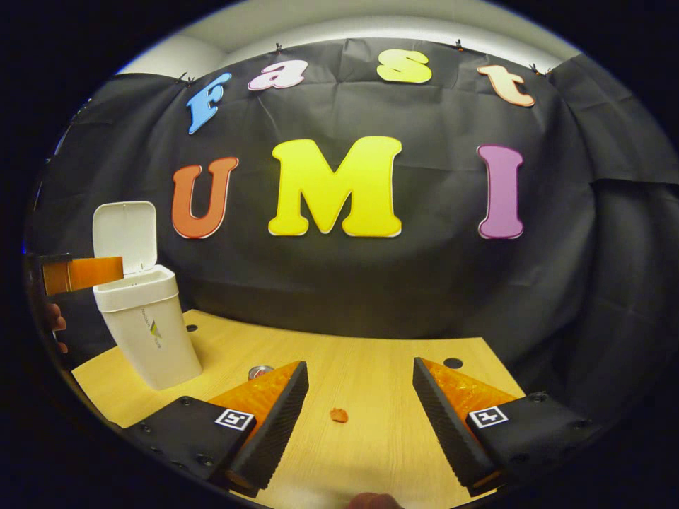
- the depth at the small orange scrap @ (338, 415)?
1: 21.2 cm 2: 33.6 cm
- 2
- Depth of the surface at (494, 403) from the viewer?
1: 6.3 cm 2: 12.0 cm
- 1
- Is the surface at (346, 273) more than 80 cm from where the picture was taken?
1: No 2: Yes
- 1
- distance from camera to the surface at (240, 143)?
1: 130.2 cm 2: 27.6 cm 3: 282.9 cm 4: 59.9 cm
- 4
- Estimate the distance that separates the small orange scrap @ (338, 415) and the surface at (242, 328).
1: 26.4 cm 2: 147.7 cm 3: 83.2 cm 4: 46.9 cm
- 4
